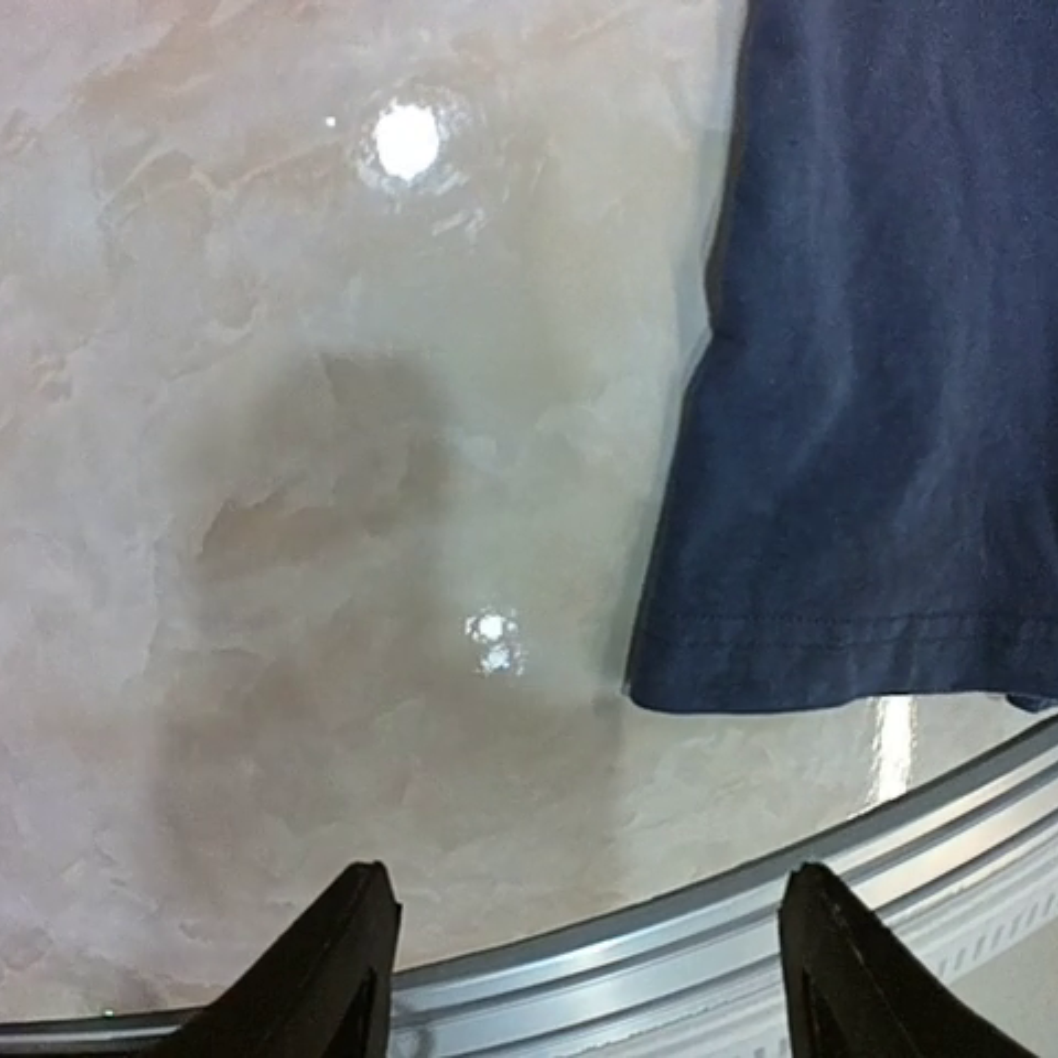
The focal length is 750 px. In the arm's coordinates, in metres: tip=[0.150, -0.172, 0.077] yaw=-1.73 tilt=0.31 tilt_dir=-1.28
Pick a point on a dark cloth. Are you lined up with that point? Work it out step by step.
Dark cloth: at (970, 424)
Going straight down, the gripper lands at: (492, 661)
Error right in the image ≈ 0.124 m
Error up in the image ≈ 0.050 m
Image right, in the arm's axes = (cos(yaw), sin(yaw)) = (cos(-1.73), sin(-1.73)) = (-0.159, -0.987)
Image up, in the arm's axes = (-sin(yaw), cos(yaw)) = (0.987, -0.159)
Move = error right × image right + error up × image up = 0.124 × (-0.159, -0.987) + 0.050 × (0.987, -0.159) = (0.030, -0.130) m
New position = tip + move = (0.150, -0.172) + (0.030, -0.130) = (0.180, -0.302) m
Length of the move = √(0.030² + (-0.130)²) = 0.133 m
Lined up (within 0.02 m)? 0.133 ≥ 0.02, so no
